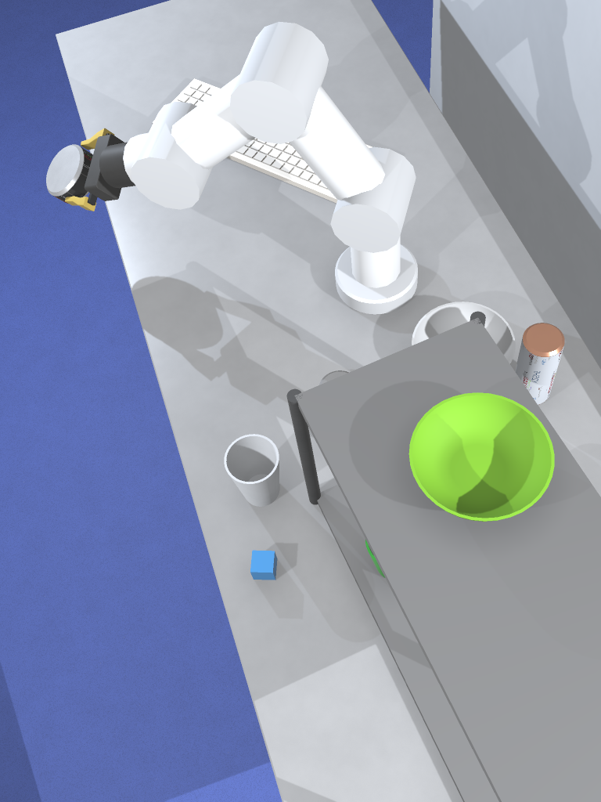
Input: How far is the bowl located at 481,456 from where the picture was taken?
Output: 88.3 cm
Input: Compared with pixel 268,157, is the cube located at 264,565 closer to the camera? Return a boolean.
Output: true
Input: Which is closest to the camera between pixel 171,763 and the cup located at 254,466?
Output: the cup located at 254,466
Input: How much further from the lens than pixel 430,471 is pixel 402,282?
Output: 43.8 cm
